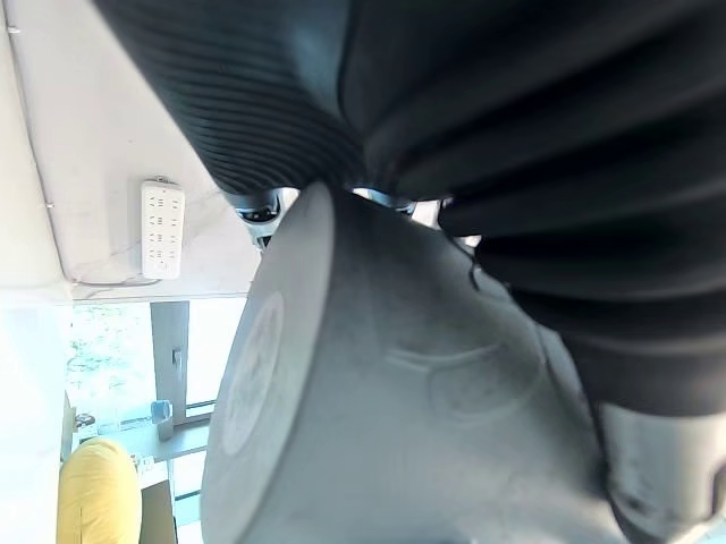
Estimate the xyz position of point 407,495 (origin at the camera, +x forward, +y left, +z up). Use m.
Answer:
(0.064, -0.006, -0.040)

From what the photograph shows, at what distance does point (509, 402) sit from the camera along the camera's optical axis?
0.239 feet

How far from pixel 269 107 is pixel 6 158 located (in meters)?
0.667

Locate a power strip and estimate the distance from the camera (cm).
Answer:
[160,228], 69.1 cm

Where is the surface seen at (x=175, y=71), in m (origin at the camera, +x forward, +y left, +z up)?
(0.066, 0.038, 0.040)

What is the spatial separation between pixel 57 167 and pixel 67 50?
191mm

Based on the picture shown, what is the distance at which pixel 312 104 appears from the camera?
0.071 metres

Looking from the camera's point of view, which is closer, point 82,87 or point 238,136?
point 238,136

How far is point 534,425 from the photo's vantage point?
73 mm

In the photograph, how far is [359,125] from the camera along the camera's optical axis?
70 mm

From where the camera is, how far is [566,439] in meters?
0.074

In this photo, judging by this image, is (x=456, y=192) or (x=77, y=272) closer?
(x=456, y=192)

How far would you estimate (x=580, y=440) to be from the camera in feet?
0.243

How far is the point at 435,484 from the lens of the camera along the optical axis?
0.066 meters

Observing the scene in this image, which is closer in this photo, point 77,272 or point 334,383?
point 334,383

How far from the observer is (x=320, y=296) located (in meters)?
0.069

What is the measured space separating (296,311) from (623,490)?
0.259 feet

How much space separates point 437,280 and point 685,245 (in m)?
0.042
